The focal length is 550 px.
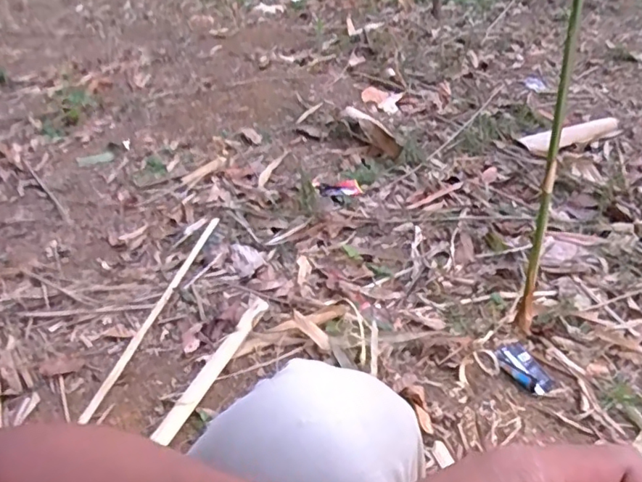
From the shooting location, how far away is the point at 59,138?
169.3cm

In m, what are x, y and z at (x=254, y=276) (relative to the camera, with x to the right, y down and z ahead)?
(-0.130, 0.070, 1.082)

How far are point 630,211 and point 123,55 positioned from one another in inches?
85.60

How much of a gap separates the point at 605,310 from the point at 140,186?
3.676ft

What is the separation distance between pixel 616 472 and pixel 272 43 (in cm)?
253.3

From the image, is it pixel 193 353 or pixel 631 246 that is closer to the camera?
pixel 193 353

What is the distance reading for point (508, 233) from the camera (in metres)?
1.217

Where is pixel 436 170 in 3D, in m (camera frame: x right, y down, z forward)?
(0.309, -0.189, 1.456)

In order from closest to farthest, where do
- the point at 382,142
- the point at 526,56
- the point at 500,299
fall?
the point at 500,299 < the point at 382,142 < the point at 526,56

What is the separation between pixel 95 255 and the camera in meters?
1.191

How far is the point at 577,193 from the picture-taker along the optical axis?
4.332 feet

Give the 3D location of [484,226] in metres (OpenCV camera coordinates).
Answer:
(0.373, -0.034, 1.236)

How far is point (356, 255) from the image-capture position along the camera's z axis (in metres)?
1.142

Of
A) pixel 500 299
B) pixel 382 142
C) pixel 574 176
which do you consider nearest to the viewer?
pixel 500 299

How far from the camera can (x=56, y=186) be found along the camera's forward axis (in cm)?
148.0

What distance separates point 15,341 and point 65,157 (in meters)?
0.870

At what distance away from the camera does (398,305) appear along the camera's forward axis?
1.009 metres

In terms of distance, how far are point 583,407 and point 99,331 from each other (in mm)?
788

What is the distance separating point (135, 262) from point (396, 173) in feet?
2.278

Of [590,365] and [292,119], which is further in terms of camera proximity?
[292,119]

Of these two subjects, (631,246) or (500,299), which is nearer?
(500,299)

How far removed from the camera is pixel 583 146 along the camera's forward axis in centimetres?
152.3

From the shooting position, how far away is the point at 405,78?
1.982m
